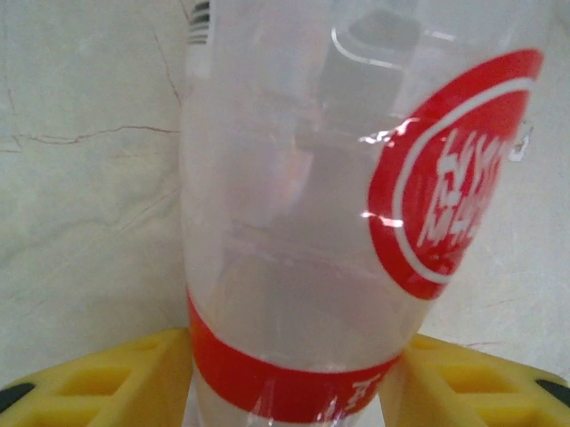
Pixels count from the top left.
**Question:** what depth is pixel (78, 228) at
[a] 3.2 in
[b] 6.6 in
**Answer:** [a] 3.2 in

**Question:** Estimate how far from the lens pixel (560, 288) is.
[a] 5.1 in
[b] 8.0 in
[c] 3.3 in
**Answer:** [a] 5.1 in

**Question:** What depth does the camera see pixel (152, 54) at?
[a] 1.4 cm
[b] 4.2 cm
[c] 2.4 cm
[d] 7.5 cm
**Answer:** [d] 7.5 cm

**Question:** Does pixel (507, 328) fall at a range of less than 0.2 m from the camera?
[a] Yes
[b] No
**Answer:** [a] Yes

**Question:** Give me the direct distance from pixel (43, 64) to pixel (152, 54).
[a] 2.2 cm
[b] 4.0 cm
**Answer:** [a] 2.2 cm

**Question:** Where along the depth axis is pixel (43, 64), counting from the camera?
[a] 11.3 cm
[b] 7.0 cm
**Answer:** [b] 7.0 cm

